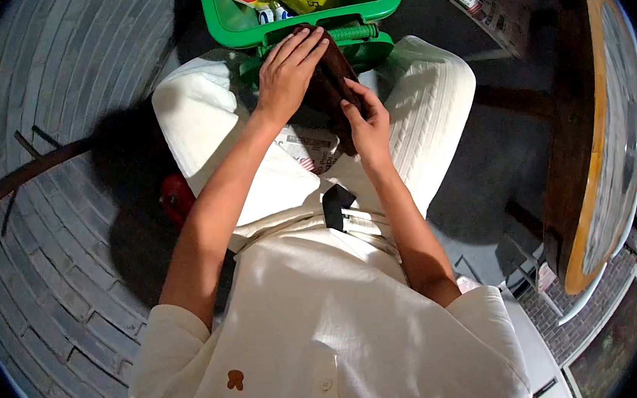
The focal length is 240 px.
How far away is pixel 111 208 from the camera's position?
0.527 metres

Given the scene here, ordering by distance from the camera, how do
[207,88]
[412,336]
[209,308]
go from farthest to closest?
[207,88]
[209,308]
[412,336]

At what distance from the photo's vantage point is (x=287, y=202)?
471mm

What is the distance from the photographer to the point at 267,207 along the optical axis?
18.51 inches

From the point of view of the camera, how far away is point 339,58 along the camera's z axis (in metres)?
0.355

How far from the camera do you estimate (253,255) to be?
1.268 ft

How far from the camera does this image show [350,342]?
0.749ft

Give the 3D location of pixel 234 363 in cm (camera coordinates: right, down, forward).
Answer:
(-8.4, 16.6, 18.2)

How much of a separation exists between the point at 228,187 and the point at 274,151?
0.160 metres

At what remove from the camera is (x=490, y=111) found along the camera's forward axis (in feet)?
2.993

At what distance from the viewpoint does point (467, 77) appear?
0.348 meters

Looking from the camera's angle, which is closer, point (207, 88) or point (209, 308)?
point (209, 308)

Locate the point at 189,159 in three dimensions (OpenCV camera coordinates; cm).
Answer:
(-24.3, -7.3, 39.1)

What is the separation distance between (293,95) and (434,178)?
0.324 m

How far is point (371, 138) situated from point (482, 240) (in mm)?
1397

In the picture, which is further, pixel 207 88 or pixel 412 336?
pixel 207 88

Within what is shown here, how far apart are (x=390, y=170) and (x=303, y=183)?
18.1cm

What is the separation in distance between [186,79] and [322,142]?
341 millimetres

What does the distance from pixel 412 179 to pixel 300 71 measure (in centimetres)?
28.3

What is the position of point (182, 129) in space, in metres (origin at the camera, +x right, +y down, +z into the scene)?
(-0.256, -0.129, 0.374)

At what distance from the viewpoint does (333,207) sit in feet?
1.373

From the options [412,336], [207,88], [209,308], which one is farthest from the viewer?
[207,88]

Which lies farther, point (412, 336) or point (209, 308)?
point (209, 308)
